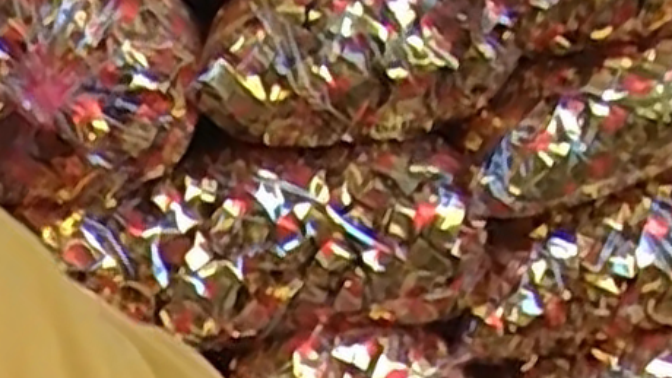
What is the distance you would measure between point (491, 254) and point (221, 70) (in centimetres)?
41.2

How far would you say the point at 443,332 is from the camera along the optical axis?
4.159 feet

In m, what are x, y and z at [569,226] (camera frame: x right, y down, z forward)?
(0.284, 0.047, 1.288)

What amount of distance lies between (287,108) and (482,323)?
35.1 centimetres

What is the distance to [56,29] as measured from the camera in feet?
3.458

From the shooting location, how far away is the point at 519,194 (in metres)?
1.226

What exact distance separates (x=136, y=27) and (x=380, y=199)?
13.49 inches

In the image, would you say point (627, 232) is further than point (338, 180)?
Yes

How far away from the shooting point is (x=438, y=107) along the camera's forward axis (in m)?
1.229

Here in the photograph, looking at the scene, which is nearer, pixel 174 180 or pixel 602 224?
pixel 174 180

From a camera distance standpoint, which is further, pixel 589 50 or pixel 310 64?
pixel 589 50

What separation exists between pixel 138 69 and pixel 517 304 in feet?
1.730

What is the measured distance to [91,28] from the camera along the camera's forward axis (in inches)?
41.63

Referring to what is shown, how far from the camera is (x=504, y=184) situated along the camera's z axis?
47.92 inches

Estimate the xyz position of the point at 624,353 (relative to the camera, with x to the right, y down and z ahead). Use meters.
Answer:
(0.353, 0.202, 1.291)

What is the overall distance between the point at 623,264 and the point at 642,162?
0.422 feet

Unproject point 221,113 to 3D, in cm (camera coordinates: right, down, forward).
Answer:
(-13.0, -8.6, 118.2)

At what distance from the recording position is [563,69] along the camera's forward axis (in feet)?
4.122

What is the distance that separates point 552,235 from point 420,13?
315 millimetres

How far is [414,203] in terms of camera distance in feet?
3.967

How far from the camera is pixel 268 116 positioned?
1.197m
